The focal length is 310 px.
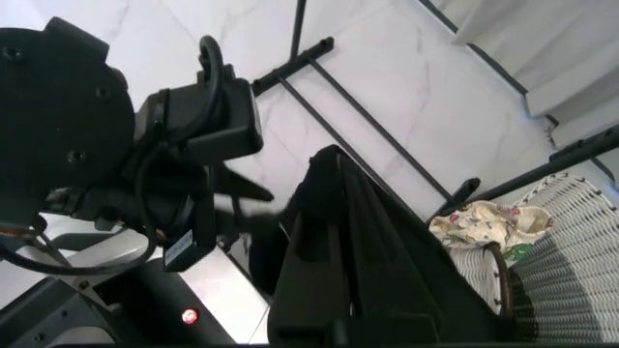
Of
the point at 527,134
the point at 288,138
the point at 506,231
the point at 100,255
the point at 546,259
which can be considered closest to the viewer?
the point at 506,231

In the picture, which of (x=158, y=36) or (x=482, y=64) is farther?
(x=482, y=64)

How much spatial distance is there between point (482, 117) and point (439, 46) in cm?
34.1

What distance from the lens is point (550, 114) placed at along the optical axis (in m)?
1.181

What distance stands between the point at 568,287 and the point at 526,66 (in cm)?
88.1

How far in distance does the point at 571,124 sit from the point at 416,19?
0.706 m

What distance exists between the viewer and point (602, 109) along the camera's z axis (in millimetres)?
1011

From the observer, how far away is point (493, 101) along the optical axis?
122.1 cm

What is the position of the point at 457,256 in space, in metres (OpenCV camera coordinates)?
(0.288, 0.153, 0.593)

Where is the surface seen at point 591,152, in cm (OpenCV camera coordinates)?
(49.2, -4.1, 53.4)

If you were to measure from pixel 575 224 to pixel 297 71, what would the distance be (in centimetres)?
89.9

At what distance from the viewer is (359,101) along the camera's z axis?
3.708ft

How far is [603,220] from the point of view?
597 mm

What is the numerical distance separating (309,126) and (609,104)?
963mm

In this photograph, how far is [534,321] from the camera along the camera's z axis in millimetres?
758

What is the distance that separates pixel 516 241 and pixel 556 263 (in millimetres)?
324

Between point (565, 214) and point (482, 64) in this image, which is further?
point (482, 64)

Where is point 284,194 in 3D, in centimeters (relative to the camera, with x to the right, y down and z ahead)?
(-6.5, 5.8, 95.9)

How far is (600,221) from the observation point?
1.971 feet

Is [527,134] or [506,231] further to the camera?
[527,134]

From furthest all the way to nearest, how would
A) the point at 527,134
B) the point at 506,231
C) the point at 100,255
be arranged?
the point at 527,134 > the point at 100,255 > the point at 506,231

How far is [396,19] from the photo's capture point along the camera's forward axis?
1.293m

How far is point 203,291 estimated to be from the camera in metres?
0.601
